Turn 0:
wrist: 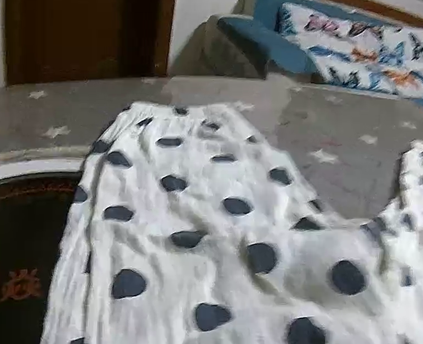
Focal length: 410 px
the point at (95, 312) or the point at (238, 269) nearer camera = point at (95, 312)
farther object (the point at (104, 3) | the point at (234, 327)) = point at (104, 3)
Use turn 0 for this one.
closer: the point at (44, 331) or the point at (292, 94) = point at (44, 331)
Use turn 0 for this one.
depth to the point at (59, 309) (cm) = 18.6
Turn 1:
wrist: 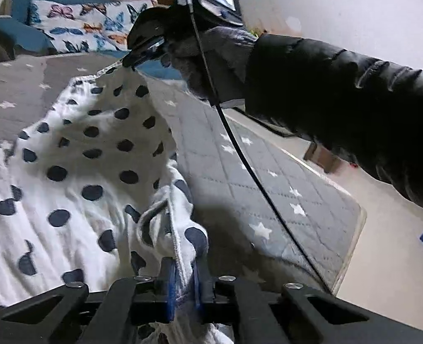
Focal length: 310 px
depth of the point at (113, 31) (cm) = 210.7
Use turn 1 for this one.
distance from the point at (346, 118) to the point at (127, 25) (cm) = 239.3
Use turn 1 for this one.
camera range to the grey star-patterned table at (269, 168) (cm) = 44.7
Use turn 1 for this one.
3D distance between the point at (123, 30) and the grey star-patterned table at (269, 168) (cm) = 220.4
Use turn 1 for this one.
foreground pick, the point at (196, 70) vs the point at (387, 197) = point at (196, 70)
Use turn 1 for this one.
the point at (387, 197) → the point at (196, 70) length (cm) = 260.9
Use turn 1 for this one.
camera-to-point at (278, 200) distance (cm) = 38.0
